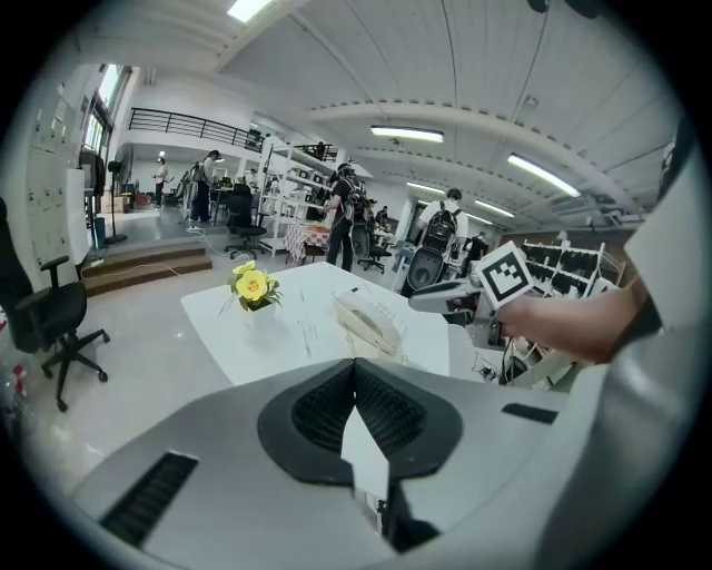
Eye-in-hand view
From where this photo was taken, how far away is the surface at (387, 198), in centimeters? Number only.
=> 473
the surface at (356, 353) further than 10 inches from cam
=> Yes.
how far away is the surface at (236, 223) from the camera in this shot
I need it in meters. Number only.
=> 2.20
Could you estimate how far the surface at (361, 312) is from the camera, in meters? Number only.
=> 0.44
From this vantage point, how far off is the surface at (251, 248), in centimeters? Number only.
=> 259
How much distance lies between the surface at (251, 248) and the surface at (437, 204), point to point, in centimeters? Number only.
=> 283
